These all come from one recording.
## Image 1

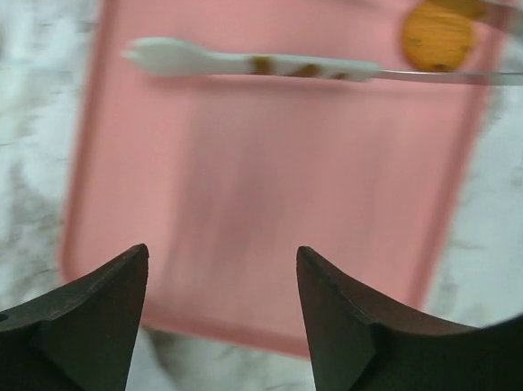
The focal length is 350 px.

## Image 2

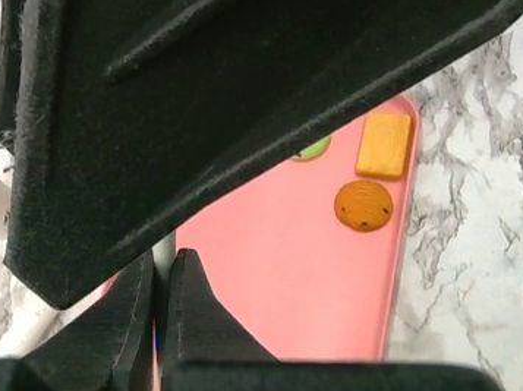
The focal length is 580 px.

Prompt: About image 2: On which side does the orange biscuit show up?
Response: right

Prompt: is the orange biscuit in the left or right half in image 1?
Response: right

